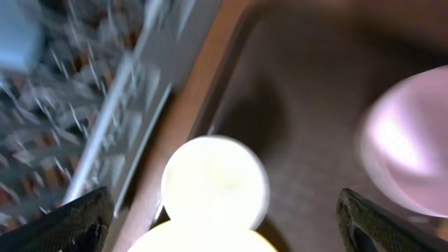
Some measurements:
(1) Euclidean distance, fingertips → the pink bowl at (405, 149) (mm)?
Solution: 221 millimeters
